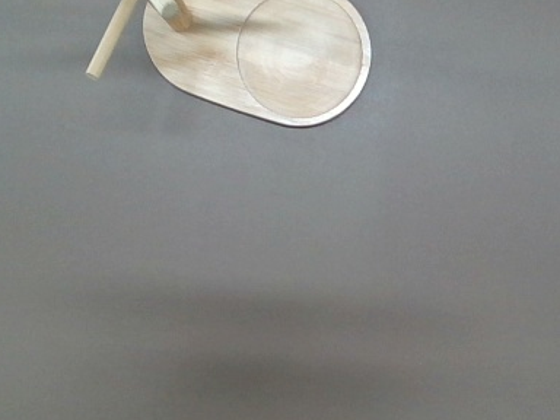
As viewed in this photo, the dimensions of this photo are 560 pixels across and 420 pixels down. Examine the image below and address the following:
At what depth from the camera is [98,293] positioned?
573 mm

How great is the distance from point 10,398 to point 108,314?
135 millimetres

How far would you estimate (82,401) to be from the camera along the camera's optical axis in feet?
1.903

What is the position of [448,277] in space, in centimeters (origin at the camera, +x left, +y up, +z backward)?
(-17.0, -6.8, -55.9)

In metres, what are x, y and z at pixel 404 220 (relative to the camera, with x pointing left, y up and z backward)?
(-0.124, -0.011, -0.557)

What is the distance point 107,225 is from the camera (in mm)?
568

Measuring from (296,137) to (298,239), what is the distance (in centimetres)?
10.0

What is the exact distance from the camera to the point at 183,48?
54.8 centimetres

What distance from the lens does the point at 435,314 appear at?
0.562 m

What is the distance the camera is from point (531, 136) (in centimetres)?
54.7

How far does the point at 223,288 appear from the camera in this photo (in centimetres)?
56.8

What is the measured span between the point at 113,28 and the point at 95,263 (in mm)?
252

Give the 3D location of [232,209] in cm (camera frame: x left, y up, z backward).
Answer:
(4.6, 0.0, -56.2)

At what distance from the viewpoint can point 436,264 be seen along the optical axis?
0.559m

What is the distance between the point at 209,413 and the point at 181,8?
1.285 feet

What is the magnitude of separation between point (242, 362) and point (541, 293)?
0.312 m

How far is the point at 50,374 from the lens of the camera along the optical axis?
0.579m

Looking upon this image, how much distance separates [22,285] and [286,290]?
263 millimetres
